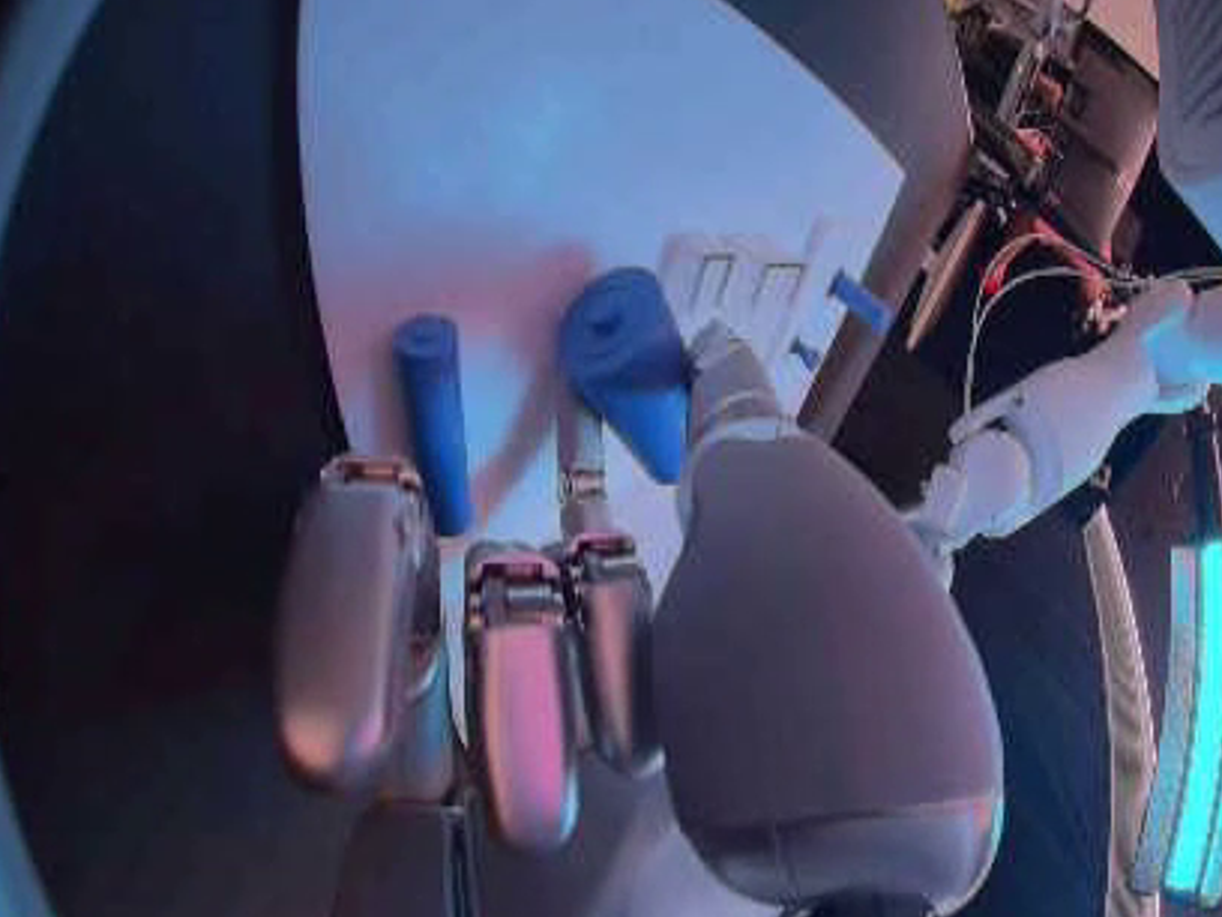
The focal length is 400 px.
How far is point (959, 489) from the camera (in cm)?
33.4
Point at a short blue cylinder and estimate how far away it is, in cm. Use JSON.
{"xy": [426, 346], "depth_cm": 7.4}
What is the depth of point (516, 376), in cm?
11.4
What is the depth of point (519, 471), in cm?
13.7
